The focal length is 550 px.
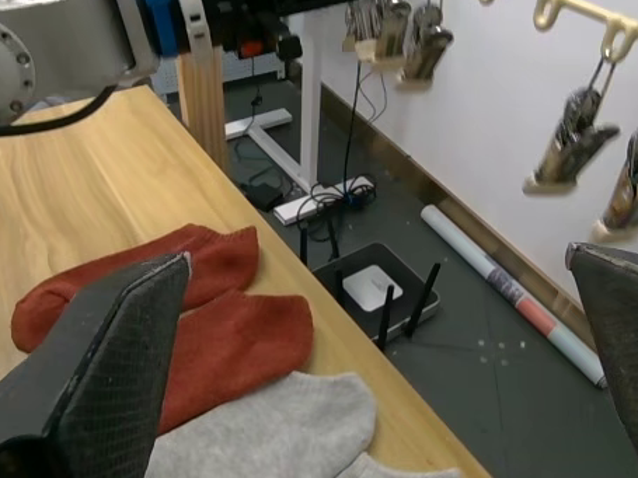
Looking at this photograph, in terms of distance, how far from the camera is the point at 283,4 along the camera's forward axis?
28.9 centimetres

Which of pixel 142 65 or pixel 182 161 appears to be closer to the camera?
pixel 142 65

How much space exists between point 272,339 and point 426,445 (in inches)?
5.00

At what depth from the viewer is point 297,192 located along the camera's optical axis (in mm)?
1541

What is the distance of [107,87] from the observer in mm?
299

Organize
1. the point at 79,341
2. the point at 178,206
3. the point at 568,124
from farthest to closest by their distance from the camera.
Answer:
1. the point at 178,206
2. the point at 568,124
3. the point at 79,341

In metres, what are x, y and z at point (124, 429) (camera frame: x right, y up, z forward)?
(-0.026, -0.026, 0.076)

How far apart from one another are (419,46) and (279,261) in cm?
22.9

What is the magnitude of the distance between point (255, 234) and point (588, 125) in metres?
0.295

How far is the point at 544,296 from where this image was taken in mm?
1246

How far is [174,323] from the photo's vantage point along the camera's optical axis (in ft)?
0.325

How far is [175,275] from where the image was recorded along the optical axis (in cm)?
9.8

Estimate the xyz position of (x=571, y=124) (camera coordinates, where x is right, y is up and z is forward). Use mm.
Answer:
(117, 53, 246)

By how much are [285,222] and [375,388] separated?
1065 mm

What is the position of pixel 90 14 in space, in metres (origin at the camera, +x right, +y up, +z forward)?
(-0.113, 0.111, 0.266)

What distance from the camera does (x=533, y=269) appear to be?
125.3cm

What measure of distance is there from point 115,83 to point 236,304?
0.190 meters

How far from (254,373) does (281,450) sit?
2.32 inches

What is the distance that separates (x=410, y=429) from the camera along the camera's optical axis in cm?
36.4

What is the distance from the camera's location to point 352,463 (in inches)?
13.52

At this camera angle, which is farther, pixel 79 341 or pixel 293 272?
pixel 293 272

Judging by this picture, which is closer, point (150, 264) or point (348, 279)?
point (150, 264)

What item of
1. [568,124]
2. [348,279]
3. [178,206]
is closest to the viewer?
[568,124]
